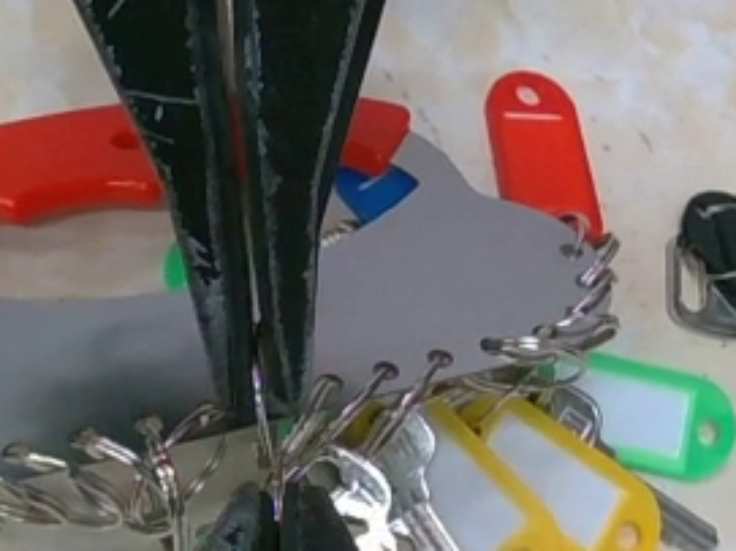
Point (50, 514) is how far from the camera? [inches] Number only. Answer: 6.2
Which is at a greater distance from the camera, point (549, 36) or point (134, 476)? Answer: point (549, 36)
Where along the depth axis is point (183, 177), counting from the camera? [inches] Number only. Answer: 5.1
